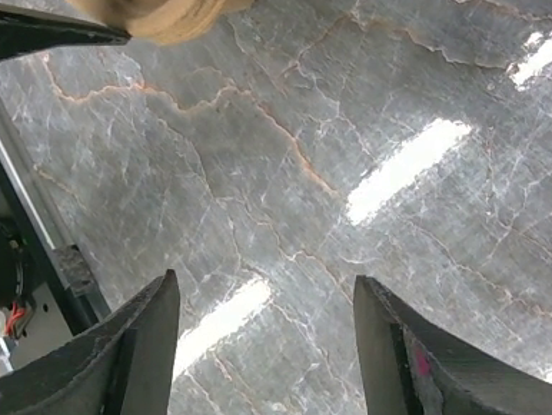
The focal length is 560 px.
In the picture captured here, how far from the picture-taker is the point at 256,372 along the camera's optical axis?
0.296 m

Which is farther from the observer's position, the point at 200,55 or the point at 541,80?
the point at 200,55

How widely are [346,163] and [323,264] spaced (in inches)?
1.92

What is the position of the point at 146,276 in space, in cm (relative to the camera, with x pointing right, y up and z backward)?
(-7.9, -4.2, -33.9)

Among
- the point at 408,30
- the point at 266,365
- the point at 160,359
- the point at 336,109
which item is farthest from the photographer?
the point at 266,365

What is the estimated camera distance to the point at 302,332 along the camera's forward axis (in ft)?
0.905

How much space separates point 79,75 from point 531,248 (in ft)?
0.925

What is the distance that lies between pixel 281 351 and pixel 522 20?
0.608 feet

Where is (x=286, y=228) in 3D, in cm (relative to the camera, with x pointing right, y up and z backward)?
(0.5, -1.0, -27.3)

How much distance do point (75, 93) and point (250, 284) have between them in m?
0.175

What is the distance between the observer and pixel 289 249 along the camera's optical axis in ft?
0.900

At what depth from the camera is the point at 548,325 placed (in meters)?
0.209

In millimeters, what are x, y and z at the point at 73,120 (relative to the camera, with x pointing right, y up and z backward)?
(-132, 56, -363)

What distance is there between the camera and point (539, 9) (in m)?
0.197

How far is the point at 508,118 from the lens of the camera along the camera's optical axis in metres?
0.208

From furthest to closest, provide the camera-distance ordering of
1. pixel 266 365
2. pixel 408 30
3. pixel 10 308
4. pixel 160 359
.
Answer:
1. pixel 10 308
2. pixel 266 365
3. pixel 408 30
4. pixel 160 359

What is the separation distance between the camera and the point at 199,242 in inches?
12.18

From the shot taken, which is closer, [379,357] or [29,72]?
[379,357]

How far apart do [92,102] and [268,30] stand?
0.140 metres

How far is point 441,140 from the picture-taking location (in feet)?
0.734

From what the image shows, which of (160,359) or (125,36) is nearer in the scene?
(160,359)

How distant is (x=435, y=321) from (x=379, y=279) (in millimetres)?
29

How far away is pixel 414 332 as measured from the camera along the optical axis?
0.101 meters
